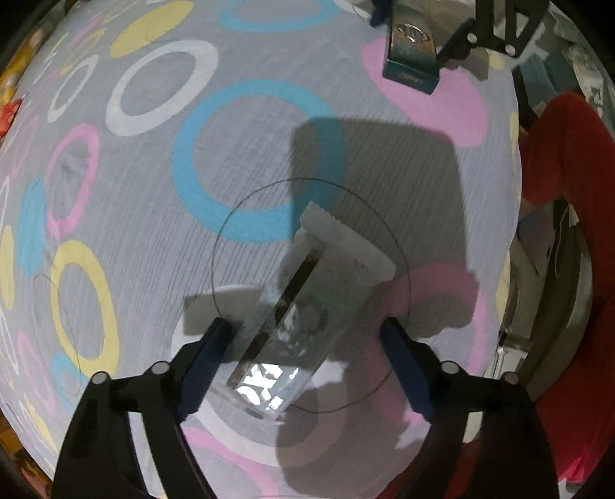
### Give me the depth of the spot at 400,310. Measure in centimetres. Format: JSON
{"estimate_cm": 11.1}

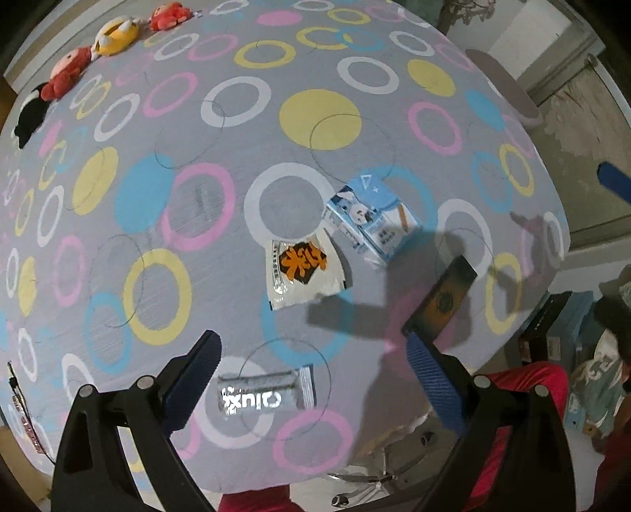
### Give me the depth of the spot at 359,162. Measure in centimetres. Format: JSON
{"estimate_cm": 27.4}

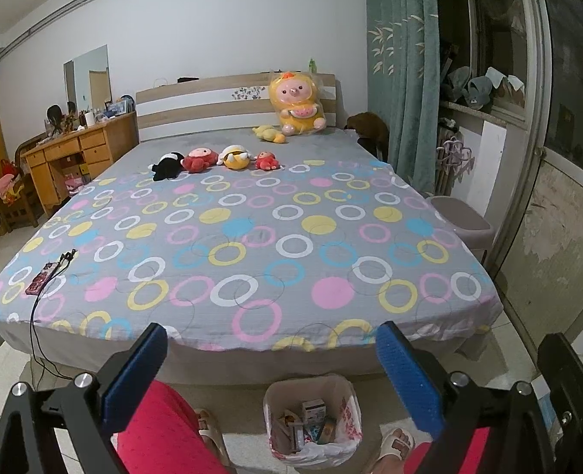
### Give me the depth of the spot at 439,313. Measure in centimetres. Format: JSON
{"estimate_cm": 53.0}

